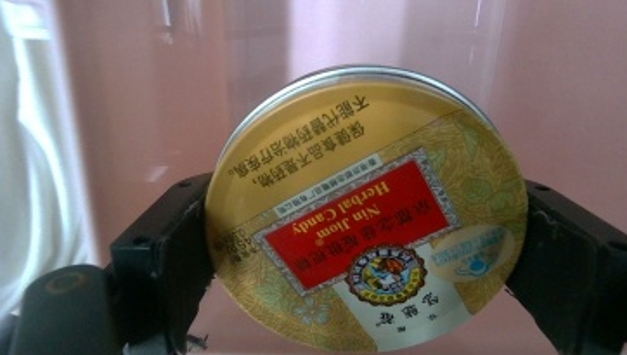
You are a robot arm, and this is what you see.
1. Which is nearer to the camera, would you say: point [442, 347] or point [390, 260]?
point [390, 260]
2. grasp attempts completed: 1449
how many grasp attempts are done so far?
1449 grasp attempts have been completed.
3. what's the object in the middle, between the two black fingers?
It's a tin of Nin Jiom herbal candy.
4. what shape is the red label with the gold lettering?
roughly rectangular
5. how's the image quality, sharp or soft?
a bit soft and grainy
